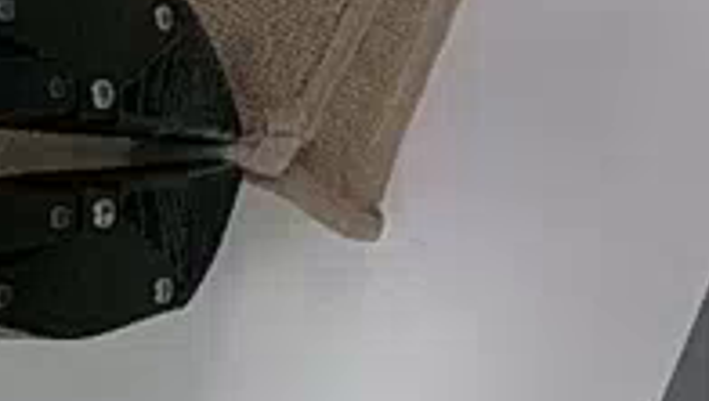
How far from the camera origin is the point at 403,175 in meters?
0.261

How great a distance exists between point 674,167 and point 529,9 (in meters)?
0.097

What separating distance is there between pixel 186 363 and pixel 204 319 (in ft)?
0.045

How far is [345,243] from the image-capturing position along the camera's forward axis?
25.9cm

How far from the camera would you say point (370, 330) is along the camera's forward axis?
0.269 m

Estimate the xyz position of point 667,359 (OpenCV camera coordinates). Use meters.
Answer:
(0.134, 0.069, 0.324)

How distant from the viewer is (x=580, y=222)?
0.292 m

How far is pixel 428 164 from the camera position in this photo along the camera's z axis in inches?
10.38

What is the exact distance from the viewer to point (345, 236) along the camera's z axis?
0.245 meters

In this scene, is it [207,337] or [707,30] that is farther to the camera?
[707,30]

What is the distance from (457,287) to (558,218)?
47mm

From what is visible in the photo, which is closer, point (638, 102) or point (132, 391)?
point (132, 391)

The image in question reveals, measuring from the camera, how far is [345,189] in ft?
0.798

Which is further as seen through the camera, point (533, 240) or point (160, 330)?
point (533, 240)

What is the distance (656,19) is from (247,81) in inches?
6.31

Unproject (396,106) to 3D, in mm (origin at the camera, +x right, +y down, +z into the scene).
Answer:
(13, -29, 246)

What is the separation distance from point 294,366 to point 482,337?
6.9 centimetres

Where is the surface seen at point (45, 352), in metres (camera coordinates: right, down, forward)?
(-0.081, 0.040, 0.233)

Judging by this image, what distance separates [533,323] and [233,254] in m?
0.117

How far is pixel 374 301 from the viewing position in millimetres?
267

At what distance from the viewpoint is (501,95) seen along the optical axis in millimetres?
268
